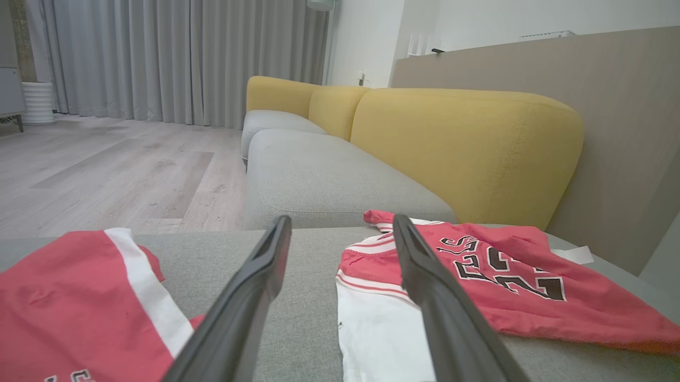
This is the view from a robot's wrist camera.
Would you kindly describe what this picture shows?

Two dark gripper fingers reach over a grey cushioned surface with red and white clothing on it, with a yellow and grey sofa, a wooden floor and grey curtains beyond.

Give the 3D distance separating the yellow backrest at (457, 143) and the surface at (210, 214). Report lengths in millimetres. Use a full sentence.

The surface at (210, 214) lies at a distance from the yellow backrest at (457, 143) of about 1031 mm.

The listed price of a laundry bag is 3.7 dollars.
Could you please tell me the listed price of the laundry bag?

The listed price of the laundry bag is 3.7 dollars.

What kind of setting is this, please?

A living room with a sofa

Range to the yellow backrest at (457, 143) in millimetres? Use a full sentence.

Looking through the camera, the yellow backrest at (457, 143) is about 805 mm away.

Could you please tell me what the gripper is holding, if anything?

Nothing that can be seen

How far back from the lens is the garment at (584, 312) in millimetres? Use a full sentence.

The estimated depth of the garment at (584, 312) from the camera is 278 mm.

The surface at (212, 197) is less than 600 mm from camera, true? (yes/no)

No.

